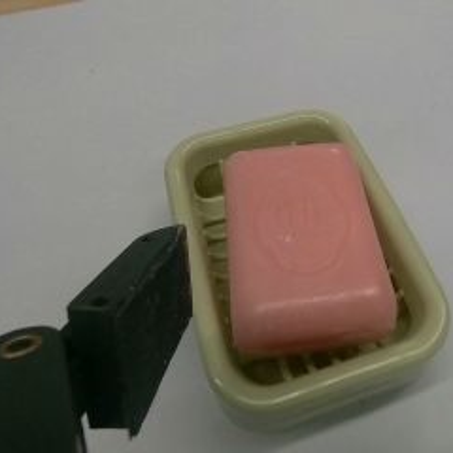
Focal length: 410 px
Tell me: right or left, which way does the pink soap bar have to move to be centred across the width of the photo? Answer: left
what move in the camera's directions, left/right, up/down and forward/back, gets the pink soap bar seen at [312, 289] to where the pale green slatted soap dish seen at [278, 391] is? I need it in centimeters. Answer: left 1.1; down 3.0; back 0.7
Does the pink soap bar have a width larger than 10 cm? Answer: no
